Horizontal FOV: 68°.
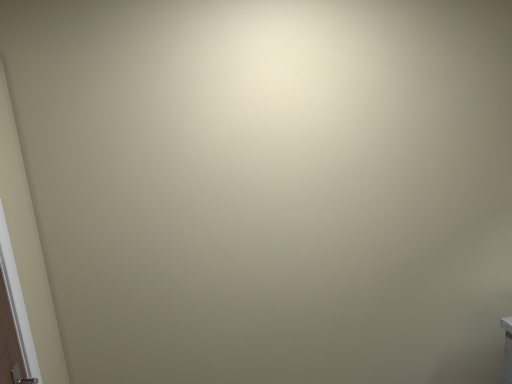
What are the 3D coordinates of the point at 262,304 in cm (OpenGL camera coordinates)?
(2.9, -50.1, -169.0)

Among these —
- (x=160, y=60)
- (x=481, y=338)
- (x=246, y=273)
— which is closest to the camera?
(x=160, y=60)

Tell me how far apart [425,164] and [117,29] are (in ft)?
4.515

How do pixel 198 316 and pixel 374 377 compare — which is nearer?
pixel 198 316

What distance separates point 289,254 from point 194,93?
2.571ft

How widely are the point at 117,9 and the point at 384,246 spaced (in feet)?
4.790

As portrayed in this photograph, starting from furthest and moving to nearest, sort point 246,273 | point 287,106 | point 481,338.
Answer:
point 481,338
point 246,273
point 287,106

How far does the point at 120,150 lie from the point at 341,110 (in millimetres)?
898

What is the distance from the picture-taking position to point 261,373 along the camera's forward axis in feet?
5.780

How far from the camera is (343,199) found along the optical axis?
1658 millimetres

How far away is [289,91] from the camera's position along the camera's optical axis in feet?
4.984

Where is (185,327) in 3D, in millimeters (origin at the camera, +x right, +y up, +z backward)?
(-305, -587, -1645)

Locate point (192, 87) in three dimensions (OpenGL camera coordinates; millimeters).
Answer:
(-242, 399, -1449)

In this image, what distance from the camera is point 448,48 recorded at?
1604mm

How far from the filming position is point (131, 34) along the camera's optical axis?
4.506ft

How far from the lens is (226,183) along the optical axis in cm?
154.9

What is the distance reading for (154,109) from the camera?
56.69 inches

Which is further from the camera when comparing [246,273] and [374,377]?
[374,377]

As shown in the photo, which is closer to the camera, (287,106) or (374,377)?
(287,106)

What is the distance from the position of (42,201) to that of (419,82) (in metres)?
1.591

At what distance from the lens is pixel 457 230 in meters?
1.798

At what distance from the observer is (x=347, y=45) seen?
1.524 m

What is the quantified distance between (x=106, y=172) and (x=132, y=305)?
1.853 feet
